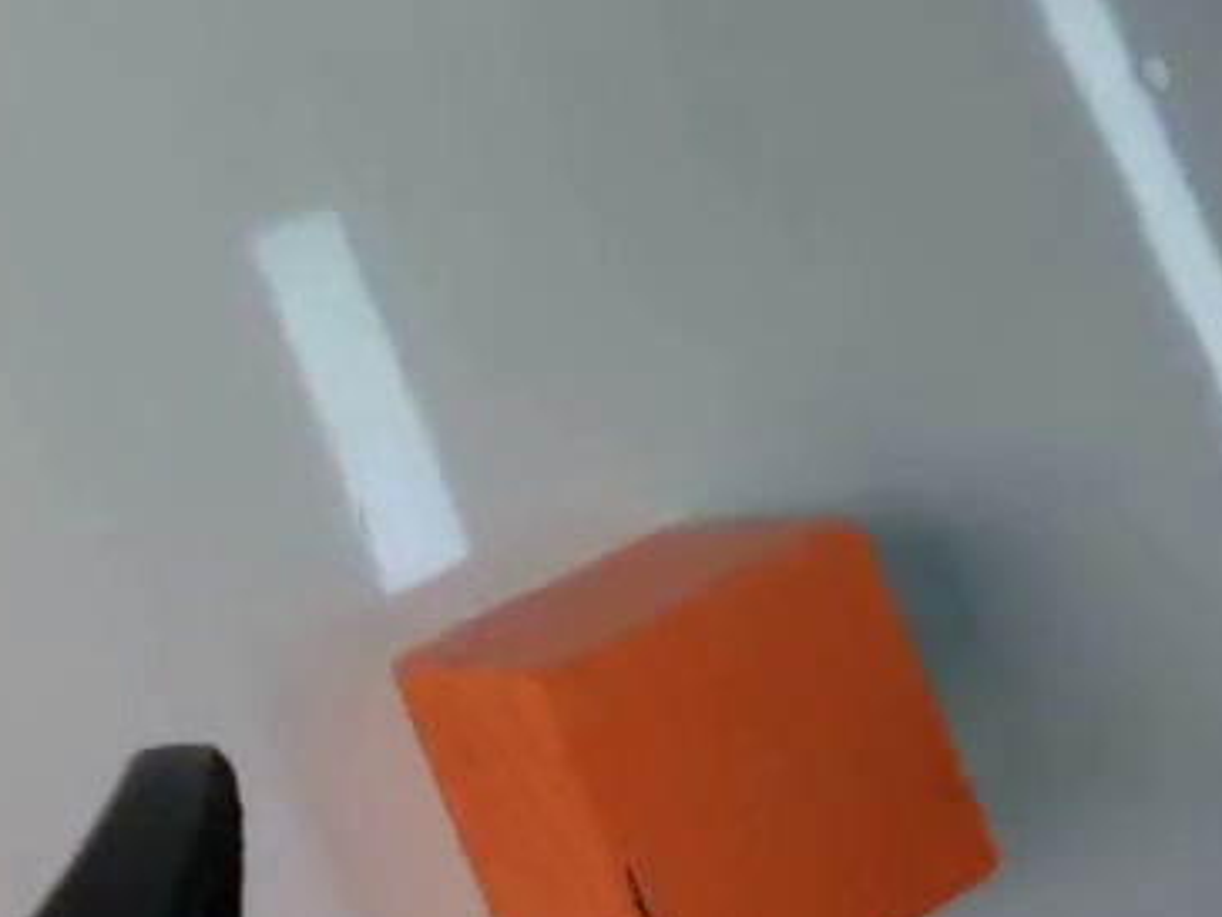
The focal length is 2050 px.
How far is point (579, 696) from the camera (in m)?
0.26
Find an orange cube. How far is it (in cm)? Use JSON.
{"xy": [693, 760], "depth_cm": 25.7}
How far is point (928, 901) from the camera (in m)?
0.26
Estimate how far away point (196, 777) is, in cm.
10.9
